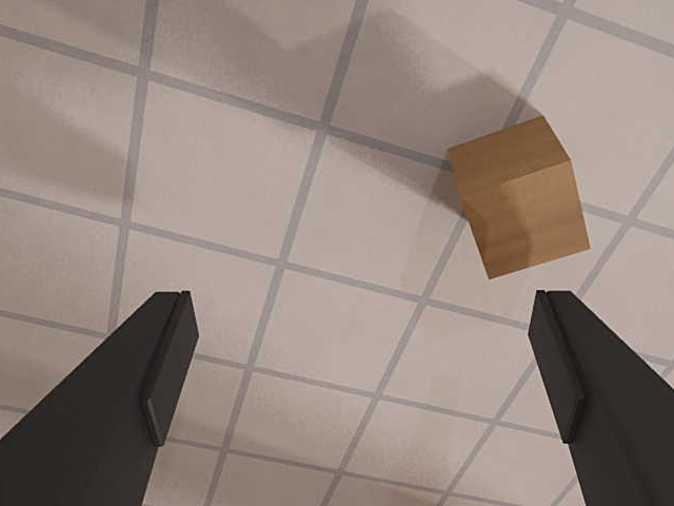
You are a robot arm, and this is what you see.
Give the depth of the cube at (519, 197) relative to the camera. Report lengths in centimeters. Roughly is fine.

The cube at (519, 197) sits about 13 centimeters away.

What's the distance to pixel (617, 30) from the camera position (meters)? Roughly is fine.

The depth is 0.14 meters.

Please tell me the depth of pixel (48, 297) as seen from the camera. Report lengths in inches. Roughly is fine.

7 inches or so.

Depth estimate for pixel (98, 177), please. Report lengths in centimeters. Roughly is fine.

About 16 centimeters.

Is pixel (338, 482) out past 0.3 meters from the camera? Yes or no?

No

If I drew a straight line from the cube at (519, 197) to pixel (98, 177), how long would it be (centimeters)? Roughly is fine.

Around 11 centimeters, point to point.

